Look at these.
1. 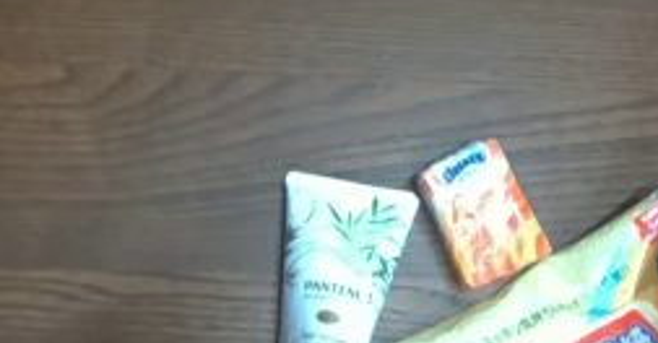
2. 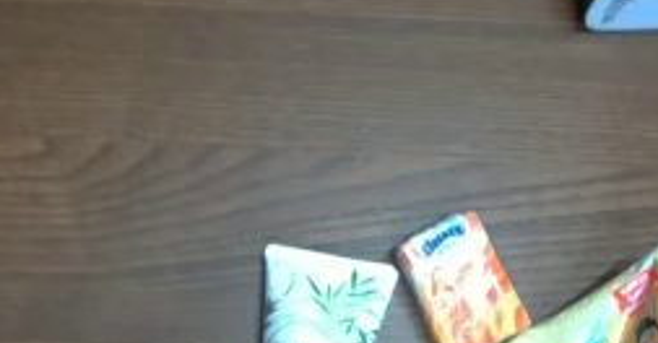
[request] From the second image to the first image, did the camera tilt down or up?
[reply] down
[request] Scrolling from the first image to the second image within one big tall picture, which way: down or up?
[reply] up
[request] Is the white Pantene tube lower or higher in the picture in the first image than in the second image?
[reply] higher
